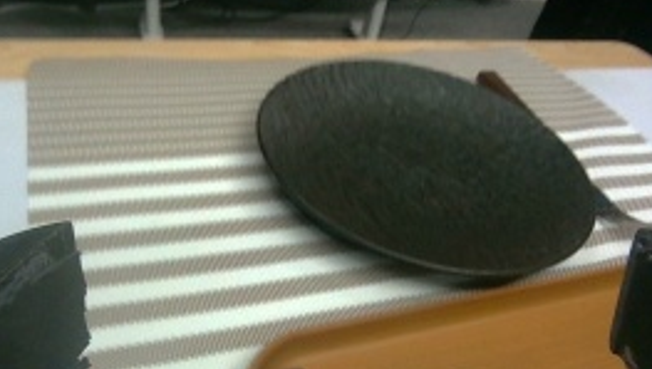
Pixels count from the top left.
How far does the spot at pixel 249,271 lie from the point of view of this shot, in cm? Around 26 cm.
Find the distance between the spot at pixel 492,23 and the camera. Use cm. Around 240 cm.
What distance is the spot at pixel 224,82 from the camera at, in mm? Around 398 mm.
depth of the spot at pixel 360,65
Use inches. Around 16 in.
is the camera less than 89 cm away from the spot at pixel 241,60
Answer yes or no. Yes.
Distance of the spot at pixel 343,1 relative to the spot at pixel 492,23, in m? Around 0.65 m.
